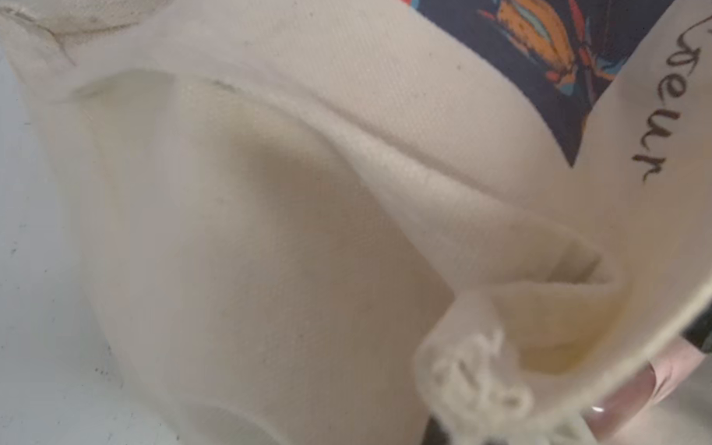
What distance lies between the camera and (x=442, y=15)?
0.415 ft

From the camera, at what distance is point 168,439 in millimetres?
199

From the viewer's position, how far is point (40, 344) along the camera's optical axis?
0.189 m

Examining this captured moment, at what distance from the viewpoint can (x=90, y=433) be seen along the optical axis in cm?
19.0

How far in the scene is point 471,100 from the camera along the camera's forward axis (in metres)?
0.120

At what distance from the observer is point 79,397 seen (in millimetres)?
191

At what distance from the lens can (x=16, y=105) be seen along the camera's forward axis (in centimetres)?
20.1

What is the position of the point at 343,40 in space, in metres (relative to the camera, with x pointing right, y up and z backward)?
(-0.002, 0.040, -0.119)

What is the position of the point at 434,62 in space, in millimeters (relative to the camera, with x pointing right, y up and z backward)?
(19, 36, -122)

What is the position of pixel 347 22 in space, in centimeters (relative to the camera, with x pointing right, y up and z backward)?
(-0.1, 4.4, -12.2)

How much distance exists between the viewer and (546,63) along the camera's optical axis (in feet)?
0.425

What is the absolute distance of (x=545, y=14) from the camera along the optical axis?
0.133 meters
